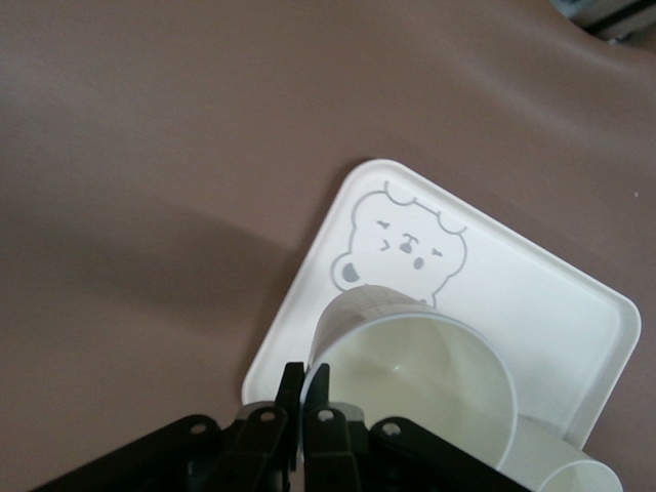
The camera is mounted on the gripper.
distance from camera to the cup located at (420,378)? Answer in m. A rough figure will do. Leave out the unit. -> 0.20
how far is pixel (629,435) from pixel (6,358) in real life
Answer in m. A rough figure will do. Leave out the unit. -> 0.53
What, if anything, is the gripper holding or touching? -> The gripper appears to be grasping the rim of a white cup.
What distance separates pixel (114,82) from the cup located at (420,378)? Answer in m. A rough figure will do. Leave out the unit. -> 0.26
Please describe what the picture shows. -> The picture shows a black gripper at the rim of a white cup, with another white cup beside it and a white tray decorated with a grey cartoon bear, all on a brown surface.
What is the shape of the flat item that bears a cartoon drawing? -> It is rectangular with rounded corners.
